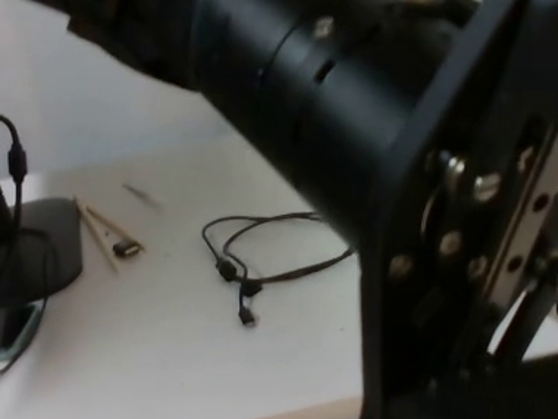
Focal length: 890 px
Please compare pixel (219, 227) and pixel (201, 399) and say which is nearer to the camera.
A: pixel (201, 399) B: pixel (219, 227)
A: pixel (201, 399)
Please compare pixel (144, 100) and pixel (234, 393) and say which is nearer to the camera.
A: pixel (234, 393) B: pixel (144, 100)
A: pixel (234, 393)
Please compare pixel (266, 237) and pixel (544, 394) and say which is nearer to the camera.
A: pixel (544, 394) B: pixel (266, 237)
A: pixel (544, 394)
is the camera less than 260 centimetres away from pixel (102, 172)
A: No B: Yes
B: Yes
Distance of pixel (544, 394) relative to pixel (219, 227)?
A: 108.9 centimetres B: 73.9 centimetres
B: 73.9 centimetres
